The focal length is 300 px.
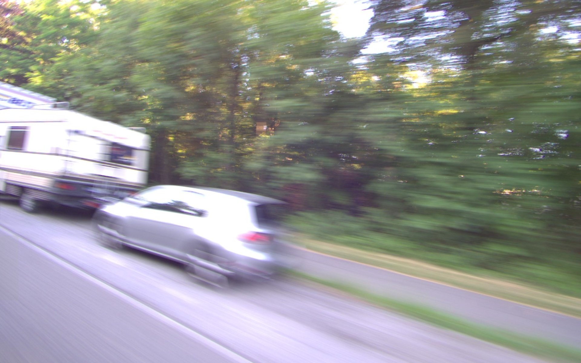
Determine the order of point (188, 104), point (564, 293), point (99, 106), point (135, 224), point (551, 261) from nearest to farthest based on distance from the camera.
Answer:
1. point (135, 224)
2. point (564, 293)
3. point (551, 261)
4. point (188, 104)
5. point (99, 106)

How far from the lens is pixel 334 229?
31.6ft

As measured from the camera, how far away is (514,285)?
21.7 ft

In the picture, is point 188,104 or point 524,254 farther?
point 188,104

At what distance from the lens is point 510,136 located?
833 cm

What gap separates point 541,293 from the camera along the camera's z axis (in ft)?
20.6

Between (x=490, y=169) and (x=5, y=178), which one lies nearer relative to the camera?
(x=490, y=169)

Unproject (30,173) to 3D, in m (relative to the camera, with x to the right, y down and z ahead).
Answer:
(-6.87, -0.40, 7.84)

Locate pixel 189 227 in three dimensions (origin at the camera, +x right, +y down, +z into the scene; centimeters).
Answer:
(-166, 58, 484)

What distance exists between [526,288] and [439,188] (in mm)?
2769

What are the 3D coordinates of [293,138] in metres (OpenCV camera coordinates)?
(0.04, -1.51, 9.11)

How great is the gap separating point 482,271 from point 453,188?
6.73ft

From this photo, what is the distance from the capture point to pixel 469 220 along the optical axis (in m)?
7.29

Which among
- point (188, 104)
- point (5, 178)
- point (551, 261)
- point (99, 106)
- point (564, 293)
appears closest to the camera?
point (564, 293)

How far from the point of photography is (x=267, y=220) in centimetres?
499

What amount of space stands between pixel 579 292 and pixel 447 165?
3592 mm

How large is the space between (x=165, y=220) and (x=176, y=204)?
1.07ft

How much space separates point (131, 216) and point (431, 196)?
23.9 feet

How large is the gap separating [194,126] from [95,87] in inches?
293

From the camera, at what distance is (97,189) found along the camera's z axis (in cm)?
809

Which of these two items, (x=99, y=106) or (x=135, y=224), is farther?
(x=99, y=106)

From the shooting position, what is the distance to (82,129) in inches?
304

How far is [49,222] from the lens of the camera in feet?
24.5
